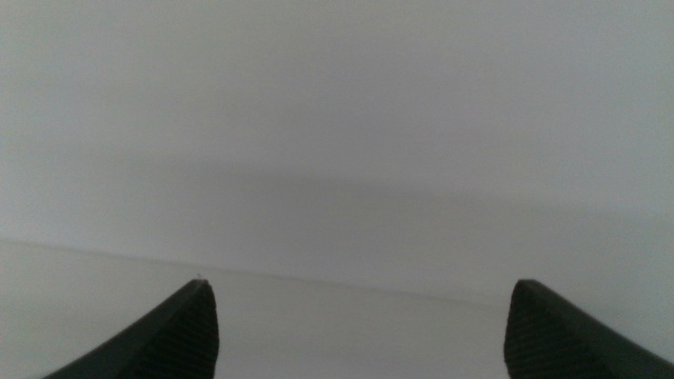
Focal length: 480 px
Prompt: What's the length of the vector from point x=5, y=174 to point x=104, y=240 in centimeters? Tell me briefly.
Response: The distance is about 15.2 cm.

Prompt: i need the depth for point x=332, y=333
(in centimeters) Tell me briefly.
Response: Approximately 61.8 cm.

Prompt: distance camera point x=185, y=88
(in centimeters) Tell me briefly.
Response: Estimated at 55.7 cm.

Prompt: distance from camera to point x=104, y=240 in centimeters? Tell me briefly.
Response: The camera is 68.7 cm from point x=104, y=240.

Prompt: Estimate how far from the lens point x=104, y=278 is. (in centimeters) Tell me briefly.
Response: 63.6 cm, roughly.

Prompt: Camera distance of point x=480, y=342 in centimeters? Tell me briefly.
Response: Roughly 63.3 cm.

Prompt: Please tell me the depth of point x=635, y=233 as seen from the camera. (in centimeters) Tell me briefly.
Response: Roughly 61.3 cm from the viewpoint.

